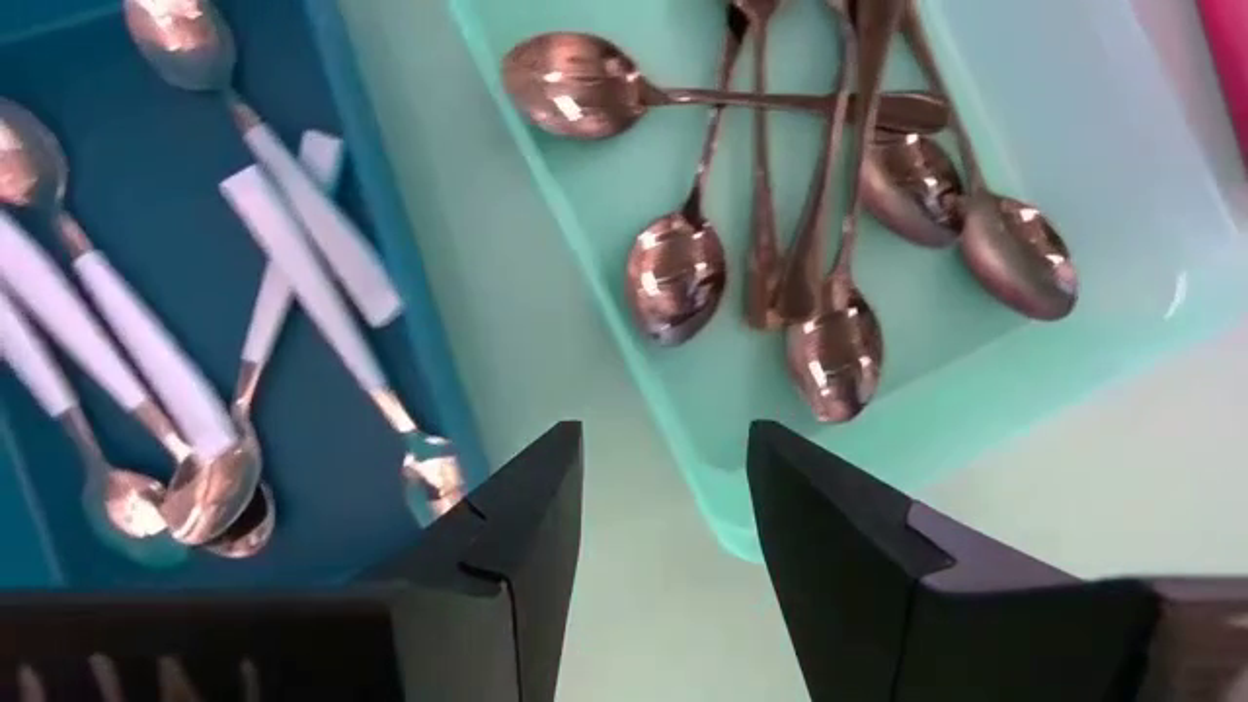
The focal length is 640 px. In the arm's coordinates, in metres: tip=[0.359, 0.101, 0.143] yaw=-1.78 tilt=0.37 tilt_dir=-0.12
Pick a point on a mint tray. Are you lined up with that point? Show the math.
Mint tray: pixel (1092, 371)
Going straight down, the gripper lands at: (659, 398)
Offset right in the image ~ 0.178 m
Offset up in the image ~ 0.011 m
Image right, in the arm's axes = (cos(yaw), sin(yaw)) = (cos(-1.78), sin(-1.78)) = (-0.208, -0.978)
Image up, in the arm's axes = (-sin(yaw), cos(yaw)) = (0.978, -0.208)
Move = offset right * image right + offset up * image up = 0.178 * (-0.208, -0.978) + 0.011 * (0.978, -0.208) = (-0.026, -0.176) m
New position = tip + move = (0.359, 0.101) + (-0.026, -0.176) = (0.333, -0.075) m
Length of the move = sqrt((-0.026)**2 + (-0.176)**2) = 0.178 m
Lined up (within 0.02 m)? 0.178 >= 0.02, so no
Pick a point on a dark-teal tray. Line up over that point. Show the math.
Dark-teal tray: pixel (392, 234)
Going straight down, the gripper lands at: (659, 398)
Offset right in the image ~ -0.102 m
Offset up in the image ~ 0.062 m
Image right, in the arm's axes = (cos(yaw), sin(yaw)) = (cos(-1.78), sin(-1.78)) = (-0.208, -0.978)
Image up, in the arm's axes = (-sin(yaw), cos(yaw)) = (0.978, -0.208)
Move = offset right * image right + offset up * image up = -0.102 * (-0.208, -0.978) + 0.062 * (0.978, -0.208) = (0.082, 0.087) m
New position = tip + move = (0.359, 0.101) + (0.082, 0.087) = (0.441, 0.188) m
Length of the move = sqrt(0.082**2 + 0.087**2) = 0.120 m
Lined up before the move (within 0.02 m)? 0.120 >= 0.02, so no
